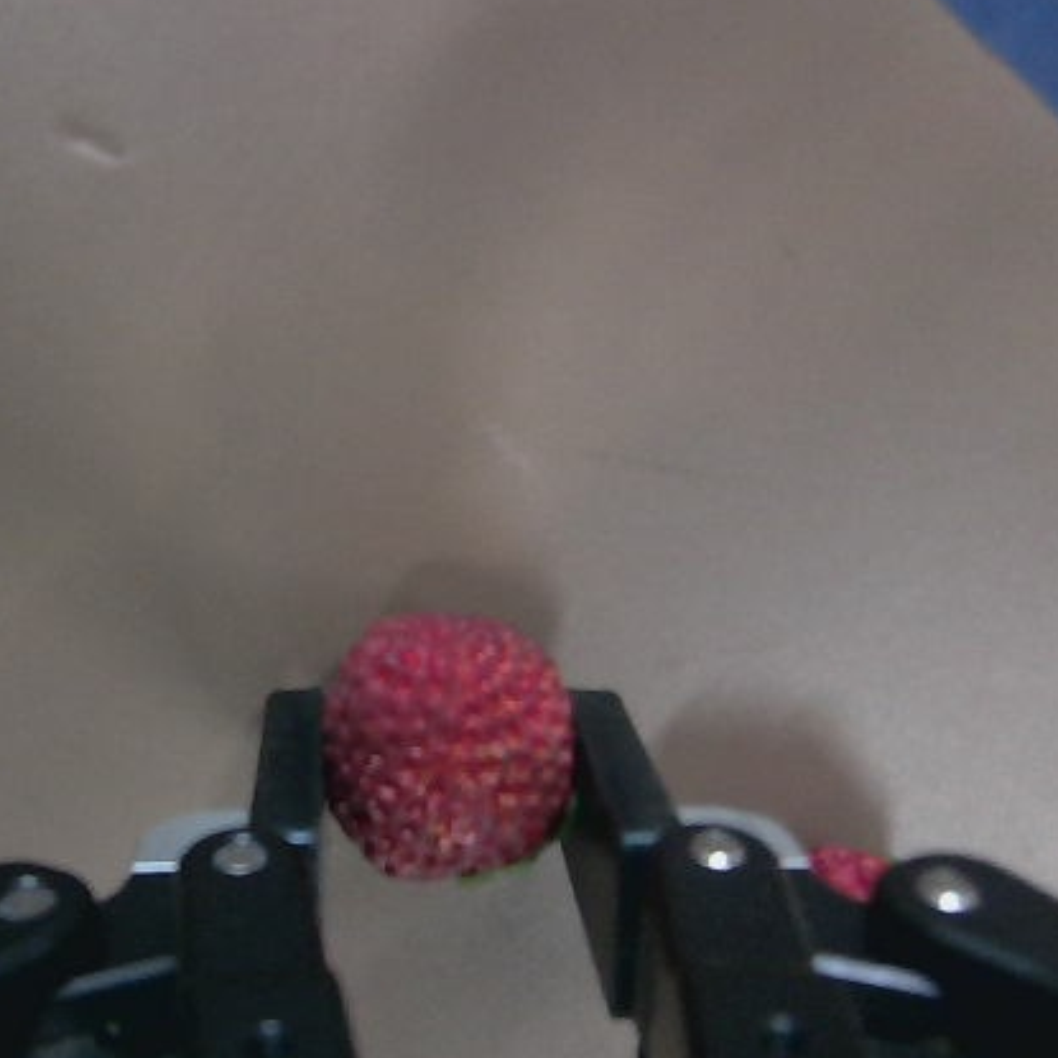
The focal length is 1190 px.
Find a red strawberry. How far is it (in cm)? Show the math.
Pixel: (444, 707)
Endpoints: (448, 615), (448, 875)
Apparent span = 875 − 615 = 260 px
Physical span ≈ 3.1 cm
Distance = focal length × physical span / apparent span = 1190 × 3.1 / 260 = 14.2 cm
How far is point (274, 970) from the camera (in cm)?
9.0
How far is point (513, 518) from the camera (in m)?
0.148
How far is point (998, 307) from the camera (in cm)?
14.0
